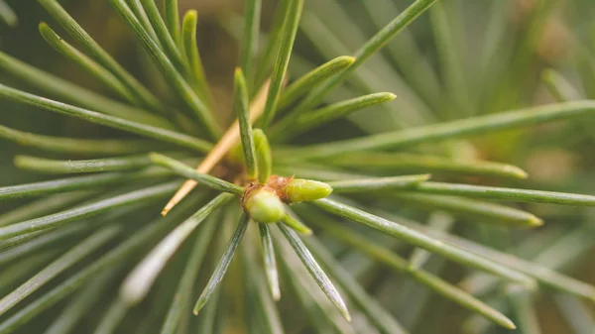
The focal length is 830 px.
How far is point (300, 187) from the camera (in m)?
0.07
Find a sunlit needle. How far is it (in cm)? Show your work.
Pixel: (220, 148)
Endpoints: (163, 215), (269, 80)
Size in pixels = sqrt((269 - 163)**2 + (215 - 80)**2) = 172 px
True size ~ 1.6 cm
Depth = focal length * true size / size in pixels = 830 * 1.6 / 172 = 7.7 cm
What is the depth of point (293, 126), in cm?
8.0
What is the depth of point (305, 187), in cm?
6.5
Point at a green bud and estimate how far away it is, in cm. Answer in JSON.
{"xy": [306, 190], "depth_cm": 6.5}
